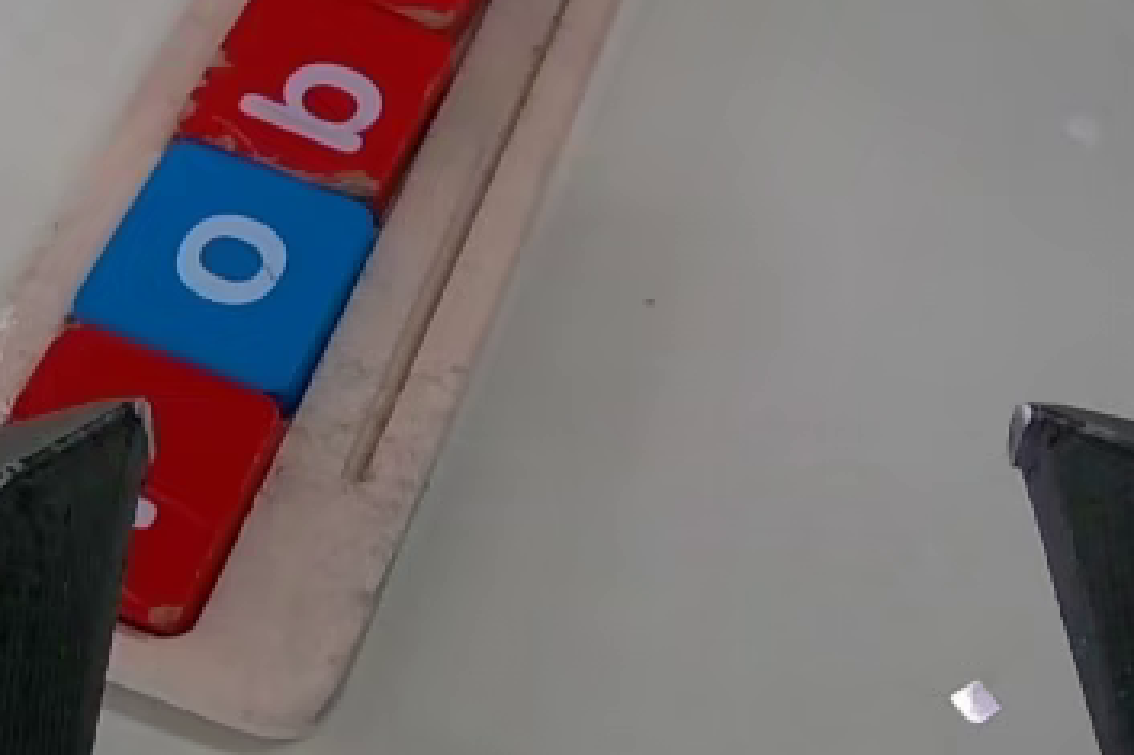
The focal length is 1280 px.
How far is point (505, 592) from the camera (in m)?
0.159
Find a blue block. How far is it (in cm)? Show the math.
Pixel: (229, 268)
Edge pixels: (123, 221), (338, 312)
Size in pixels = √((338 - 123)² + (312 - 221)²) = 233 px
Physical size ≈ 3.2 cm
Distance = focal length · physical size / size in pixels = 1280 · 3.2 / 233 = 17.6 cm
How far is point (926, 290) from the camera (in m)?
0.183
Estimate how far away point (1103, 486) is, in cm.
8.8
